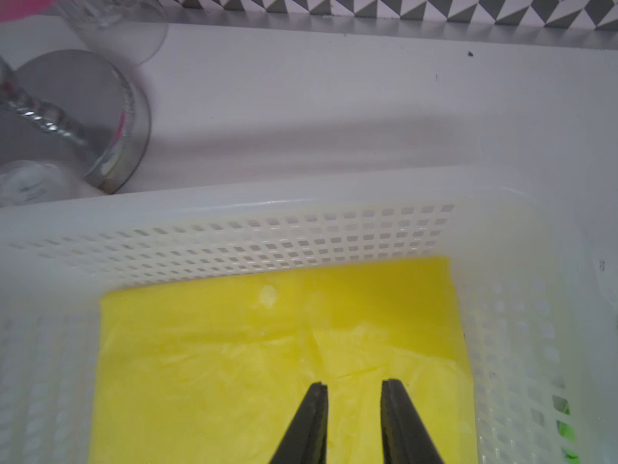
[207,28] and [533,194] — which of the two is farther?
[207,28]

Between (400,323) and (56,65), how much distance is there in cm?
39.2

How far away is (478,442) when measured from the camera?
0.180m

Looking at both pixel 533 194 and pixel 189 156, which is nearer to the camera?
pixel 533 194

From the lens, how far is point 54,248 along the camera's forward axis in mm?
164

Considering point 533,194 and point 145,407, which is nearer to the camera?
point 533,194

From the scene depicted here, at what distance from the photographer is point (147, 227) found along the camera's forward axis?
5.94 inches

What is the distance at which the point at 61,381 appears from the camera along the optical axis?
0.202 m

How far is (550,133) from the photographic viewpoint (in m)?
0.234

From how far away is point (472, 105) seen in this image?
248 millimetres

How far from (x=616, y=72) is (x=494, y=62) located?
0.118 m

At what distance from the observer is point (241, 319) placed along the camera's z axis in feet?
0.674

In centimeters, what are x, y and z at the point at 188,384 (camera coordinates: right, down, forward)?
(-9.0, 10.8, 20.1)

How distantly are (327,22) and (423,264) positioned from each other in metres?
0.256

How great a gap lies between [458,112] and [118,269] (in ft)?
1.039

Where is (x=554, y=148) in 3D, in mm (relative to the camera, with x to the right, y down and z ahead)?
(233, -74, 231)

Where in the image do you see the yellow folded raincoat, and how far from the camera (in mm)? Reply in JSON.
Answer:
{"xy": [230, 361], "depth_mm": 201}

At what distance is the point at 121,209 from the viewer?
146 millimetres
